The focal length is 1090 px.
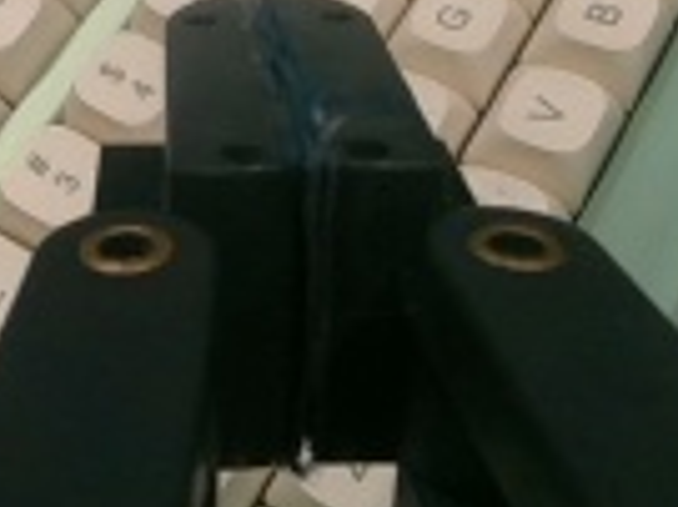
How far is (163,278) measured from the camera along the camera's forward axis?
68 mm

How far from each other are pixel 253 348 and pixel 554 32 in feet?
0.322

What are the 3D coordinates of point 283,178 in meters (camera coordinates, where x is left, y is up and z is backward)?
(0.004, 0.005, -0.077)

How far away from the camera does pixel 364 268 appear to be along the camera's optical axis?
7.8cm

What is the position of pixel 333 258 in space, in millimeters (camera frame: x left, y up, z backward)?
(1, 0, -77)

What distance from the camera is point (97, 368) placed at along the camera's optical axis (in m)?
0.061

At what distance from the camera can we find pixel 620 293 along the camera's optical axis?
6.9cm

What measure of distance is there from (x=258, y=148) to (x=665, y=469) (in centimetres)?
3.6

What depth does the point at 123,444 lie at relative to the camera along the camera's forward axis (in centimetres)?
5.6

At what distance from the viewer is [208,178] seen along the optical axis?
76 mm

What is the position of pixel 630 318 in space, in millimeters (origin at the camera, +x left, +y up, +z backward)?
(-17, -4, -67)

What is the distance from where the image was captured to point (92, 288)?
0.067m

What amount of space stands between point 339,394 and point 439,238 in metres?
0.016

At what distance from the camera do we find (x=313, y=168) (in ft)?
0.253

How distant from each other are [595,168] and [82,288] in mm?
105

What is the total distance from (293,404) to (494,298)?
23 mm

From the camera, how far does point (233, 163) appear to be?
7.8 centimetres
